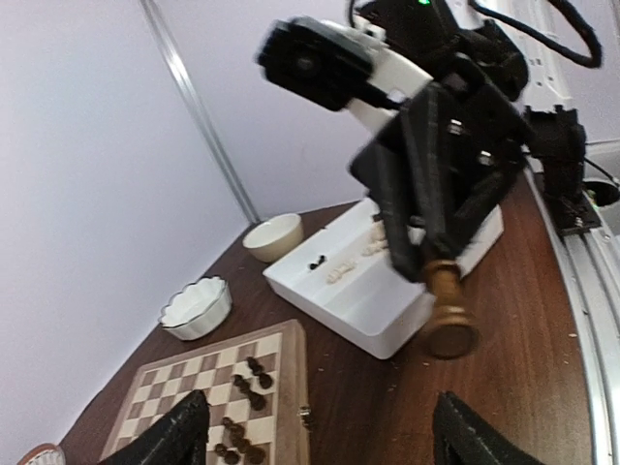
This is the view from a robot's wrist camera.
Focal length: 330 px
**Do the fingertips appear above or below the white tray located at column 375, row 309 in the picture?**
below

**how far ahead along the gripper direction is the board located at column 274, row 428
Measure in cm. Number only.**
11.3

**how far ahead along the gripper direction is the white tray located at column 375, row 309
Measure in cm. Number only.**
26.7

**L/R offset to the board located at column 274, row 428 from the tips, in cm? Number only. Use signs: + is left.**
4.5

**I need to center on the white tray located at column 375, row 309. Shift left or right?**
right

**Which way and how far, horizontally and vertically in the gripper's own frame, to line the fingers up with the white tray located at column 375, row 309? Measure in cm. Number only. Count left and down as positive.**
-6.6, 15.5

